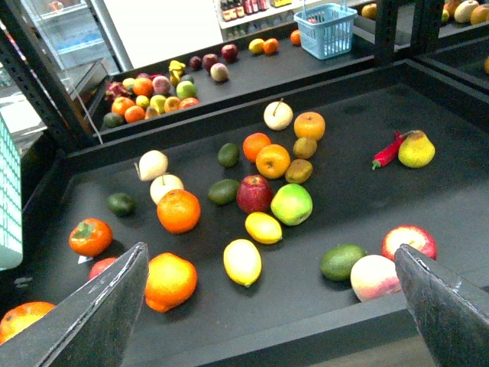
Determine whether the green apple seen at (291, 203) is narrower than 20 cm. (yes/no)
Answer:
Yes.
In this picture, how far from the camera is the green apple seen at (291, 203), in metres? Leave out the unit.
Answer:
0.607
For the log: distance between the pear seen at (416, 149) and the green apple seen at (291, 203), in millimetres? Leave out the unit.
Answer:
310
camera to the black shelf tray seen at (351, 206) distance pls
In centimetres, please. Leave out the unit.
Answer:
64.8
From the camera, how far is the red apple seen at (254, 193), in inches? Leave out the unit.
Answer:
25.7
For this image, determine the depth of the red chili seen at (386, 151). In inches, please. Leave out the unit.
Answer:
28.4
